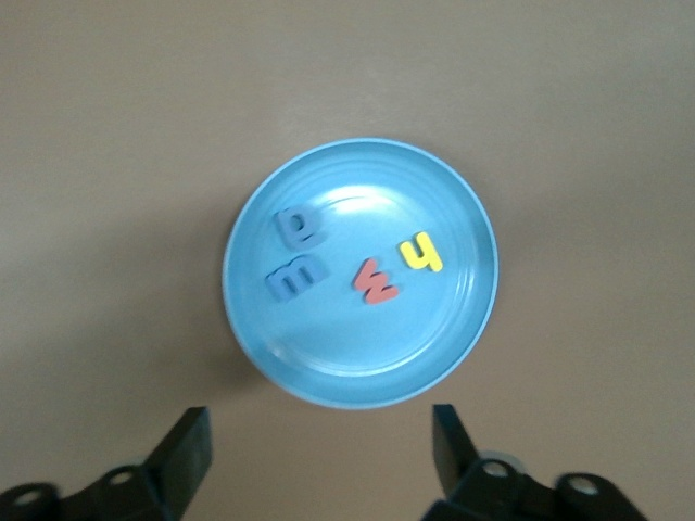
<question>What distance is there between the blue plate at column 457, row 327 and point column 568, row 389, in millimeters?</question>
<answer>Roughly 131 millimeters</answer>
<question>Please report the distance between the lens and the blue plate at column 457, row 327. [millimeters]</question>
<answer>Roughly 323 millimeters</answer>
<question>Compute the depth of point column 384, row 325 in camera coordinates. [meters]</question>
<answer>Roughly 0.324 meters</answer>
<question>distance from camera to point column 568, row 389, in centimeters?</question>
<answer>Roughly 36.5 centimeters</answer>
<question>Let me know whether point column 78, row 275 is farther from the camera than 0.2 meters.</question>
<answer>Yes</answer>
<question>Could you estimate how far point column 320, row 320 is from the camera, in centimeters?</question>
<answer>Roughly 31.8 centimeters</answer>
